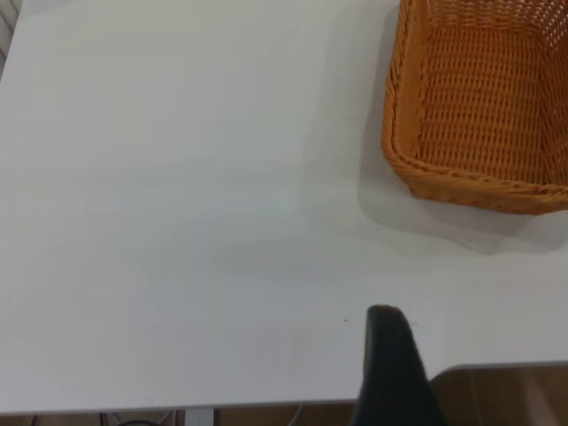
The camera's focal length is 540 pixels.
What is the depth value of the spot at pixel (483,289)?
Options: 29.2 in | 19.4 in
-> 19.4 in
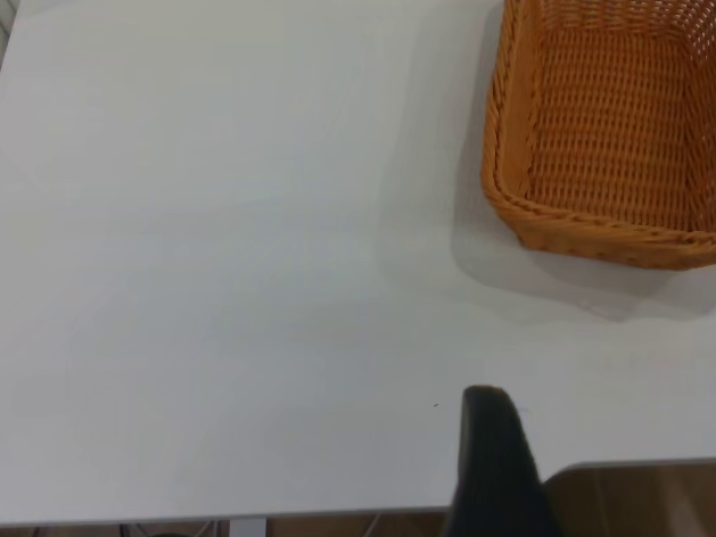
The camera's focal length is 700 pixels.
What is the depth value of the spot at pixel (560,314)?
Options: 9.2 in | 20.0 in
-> 20.0 in
